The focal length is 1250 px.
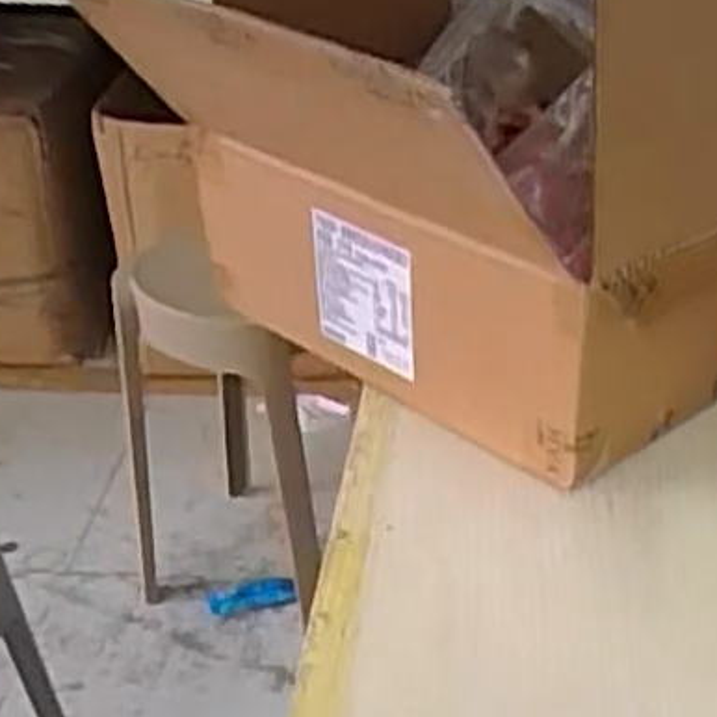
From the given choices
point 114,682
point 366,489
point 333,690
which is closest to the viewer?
point 333,690

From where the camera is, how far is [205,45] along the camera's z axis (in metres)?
0.616

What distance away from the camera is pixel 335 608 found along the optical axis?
536 mm

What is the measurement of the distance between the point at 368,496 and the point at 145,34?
255mm

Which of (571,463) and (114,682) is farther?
(114,682)

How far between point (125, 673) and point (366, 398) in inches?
42.56

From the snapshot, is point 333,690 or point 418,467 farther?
point 418,467

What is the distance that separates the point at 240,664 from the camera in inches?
64.11

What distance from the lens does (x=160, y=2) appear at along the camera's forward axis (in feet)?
2.013

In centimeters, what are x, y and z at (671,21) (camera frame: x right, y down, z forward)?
(12.6, -13.5, 51.1)

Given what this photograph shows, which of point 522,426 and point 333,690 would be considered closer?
point 333,690

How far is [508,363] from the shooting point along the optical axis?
2.003ft

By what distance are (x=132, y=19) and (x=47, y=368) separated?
187.3cm

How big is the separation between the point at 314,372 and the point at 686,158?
5.586 feet

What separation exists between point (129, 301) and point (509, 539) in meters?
1.184

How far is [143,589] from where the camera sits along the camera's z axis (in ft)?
5.864

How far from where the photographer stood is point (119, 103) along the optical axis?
2218 mm

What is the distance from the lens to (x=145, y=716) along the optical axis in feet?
5.208

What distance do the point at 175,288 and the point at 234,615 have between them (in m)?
0.445

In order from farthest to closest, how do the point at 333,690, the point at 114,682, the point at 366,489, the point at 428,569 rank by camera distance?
1. the point at 114,682
2. the point at 366,489
3. the point at 428,569
4. the point at 333,690

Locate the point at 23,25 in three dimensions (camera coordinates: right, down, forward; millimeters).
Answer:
(-602, -599, 2461)

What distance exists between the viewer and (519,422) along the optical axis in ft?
1.997

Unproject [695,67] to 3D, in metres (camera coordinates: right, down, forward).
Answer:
(0.145, -0.124, 0.541)
